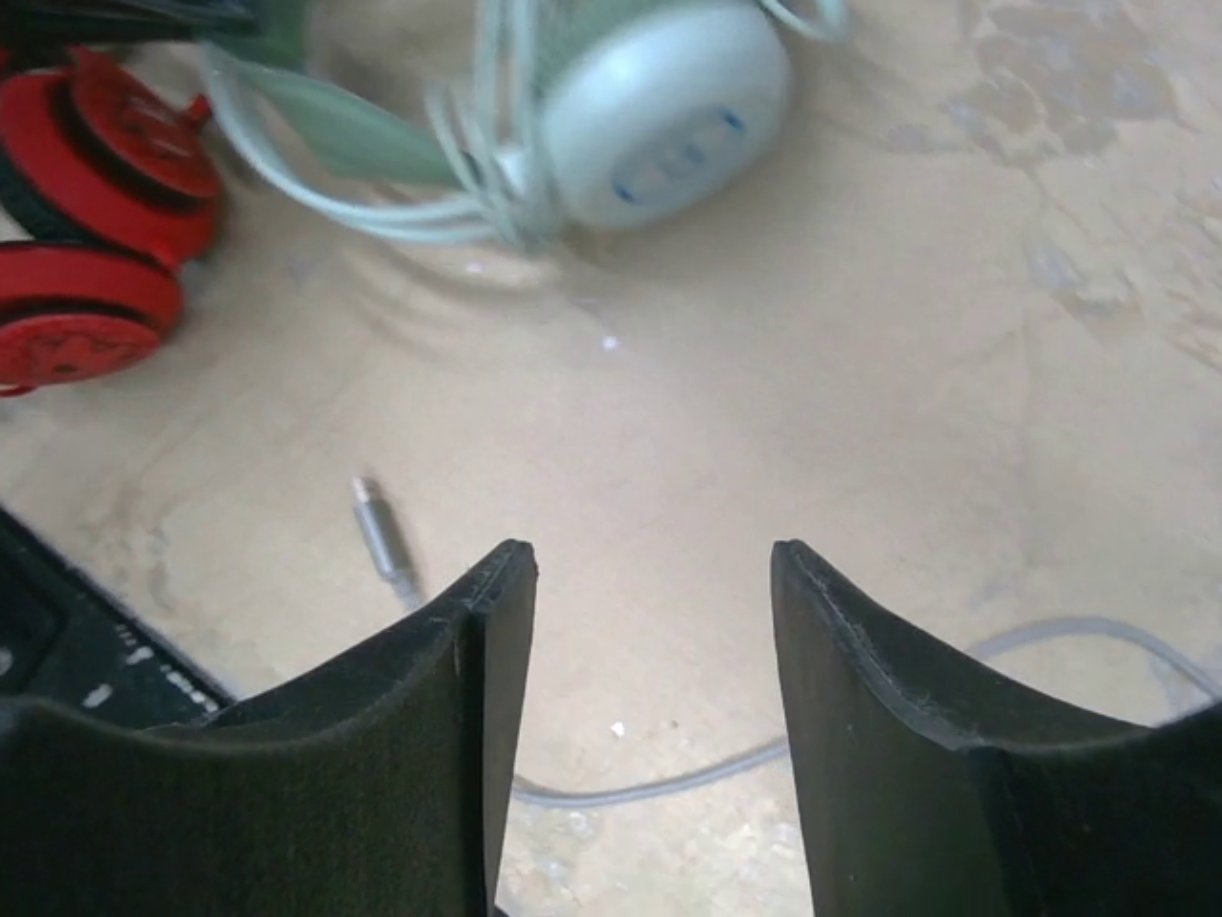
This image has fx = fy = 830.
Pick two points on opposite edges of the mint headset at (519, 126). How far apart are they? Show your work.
Real size: about 22.7 cm
Opposite edges: (220, 126), (779, 126)
Size in the image = 779 - 220 = 559 px
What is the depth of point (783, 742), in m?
0.346
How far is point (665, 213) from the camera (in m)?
0.334
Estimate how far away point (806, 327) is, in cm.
34.8
